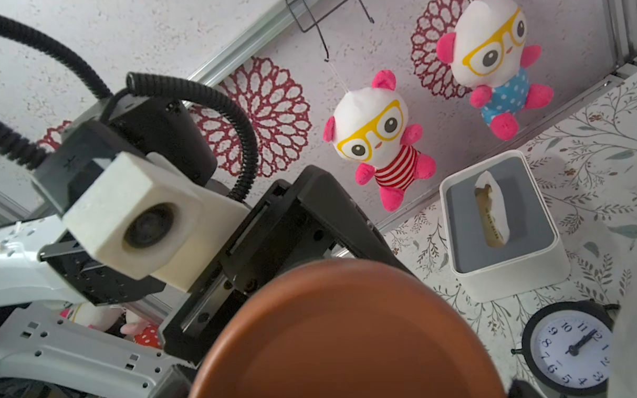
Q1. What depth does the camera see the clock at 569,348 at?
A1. 312 mm, roughly.

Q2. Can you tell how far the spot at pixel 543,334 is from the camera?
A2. It's roughly 336 mm from the lens.

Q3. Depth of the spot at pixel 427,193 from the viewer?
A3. Roughly 620 mm from the viewpoint.

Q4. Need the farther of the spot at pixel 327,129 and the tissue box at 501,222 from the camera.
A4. The spot at pixel 327,129 is deeper.

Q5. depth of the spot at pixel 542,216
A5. Roughly 394 mm.

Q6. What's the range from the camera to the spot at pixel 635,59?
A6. Approximately 542 mm.

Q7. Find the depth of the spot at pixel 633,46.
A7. About 550 mm from the camera.

